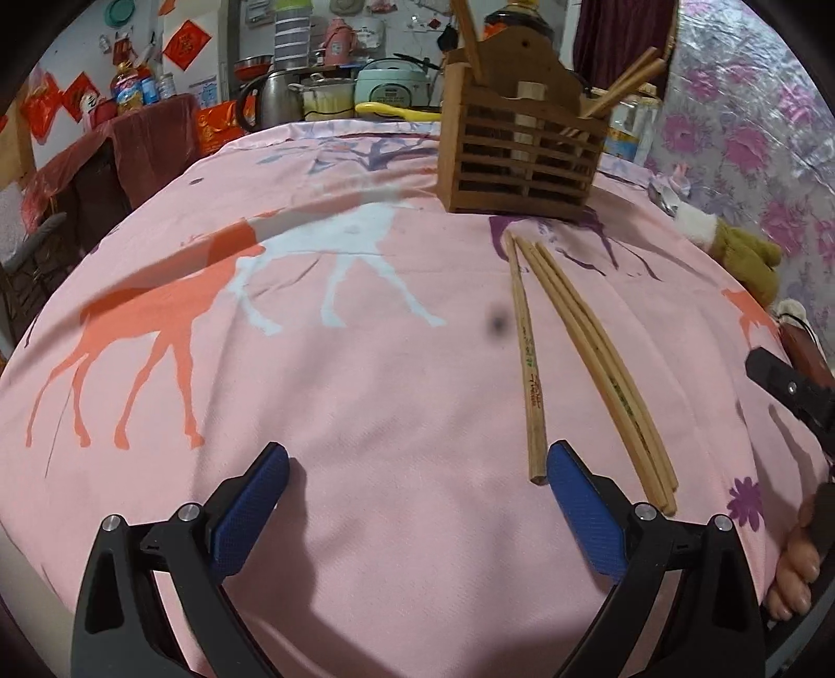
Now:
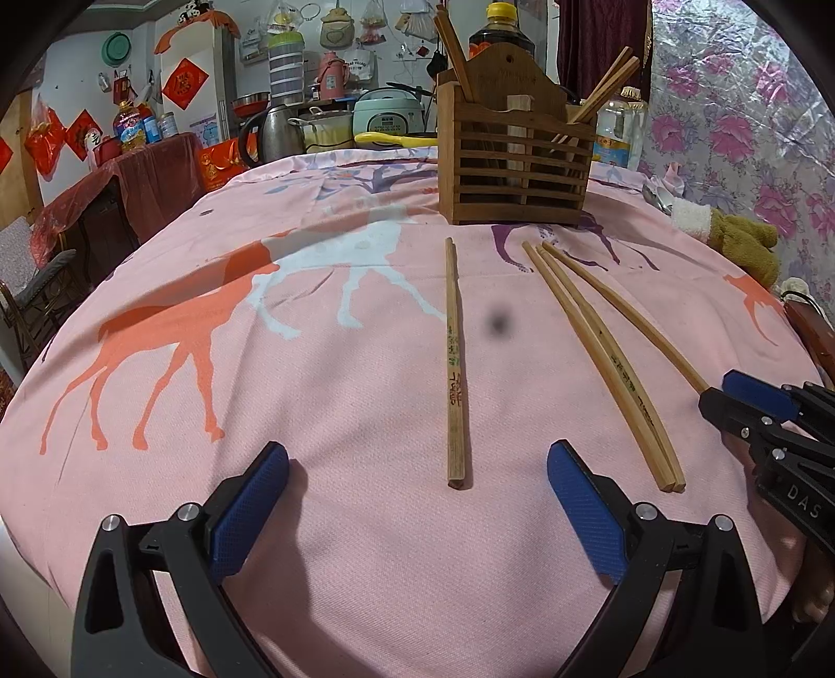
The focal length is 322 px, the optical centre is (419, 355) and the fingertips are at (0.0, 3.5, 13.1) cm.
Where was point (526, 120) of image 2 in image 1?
[537, 110]
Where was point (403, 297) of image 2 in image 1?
[391, 293]
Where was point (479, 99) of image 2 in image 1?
[489, 84]
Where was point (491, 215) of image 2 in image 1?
[490, 204]
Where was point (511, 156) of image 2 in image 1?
[516, 146]
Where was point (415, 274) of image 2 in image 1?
[405, 266]
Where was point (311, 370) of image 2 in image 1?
[291, 373]
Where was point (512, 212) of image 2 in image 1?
[513, 203]
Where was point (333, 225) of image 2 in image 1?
[323, 206]
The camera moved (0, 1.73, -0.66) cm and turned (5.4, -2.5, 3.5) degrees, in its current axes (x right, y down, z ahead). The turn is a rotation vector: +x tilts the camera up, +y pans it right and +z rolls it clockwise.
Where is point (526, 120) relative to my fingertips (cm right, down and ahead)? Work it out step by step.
Match in image 1: (537, 110)
Lens distortion: too large to triangulate
Estimated depth ~ 21.1 cm
Right of the camera ~ 9.2 cm
Down from the camera ~ -20.3 cm
From the fingertips = (right, down, depth) - fingertips = (9.2, -20.3, 21.1) - (0.0, 3.5, 13.1) = (9.2, -23.8, 8.0) cm
Would closing now pinch that exact spot? no
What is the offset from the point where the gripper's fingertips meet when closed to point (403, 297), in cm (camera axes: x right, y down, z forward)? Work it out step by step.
Match in image 1: (391, 293)
Lens distortion: small
Without the rotation = (391, 293) rotated by (-5.4, 2.5, -3.5) degrees = (403, 325)
Disparity in y = 325 - 297 = 28 px
Pixels from centre = 325 - 355 = -30 px
Depth = (focal length * move down - pixels from centre * move ahead) / disparity = (322 * 1.73 - (-30) * (-0.66)) / 28 = (557.06 - 19.8) / 28 = 537.26 / 28 = 19.2 cm
Right of the camera = (x - centre x) * depth / focal length = (403 - 419) * 19.2 / 322 = -1.0 cm
Down from the camera = (y - centre y) * depth / focal length = (297 - 355) * 19.2 / 322 = -3.5 cm
From the fingertips = (right, down, depth) - fingertips = (-1.0, -3.5, 19.2) - (0.0, 3.5, 13.1) = (-1.0, -7.0, 6.1) cm
Would closing now pinch that exact spot? no
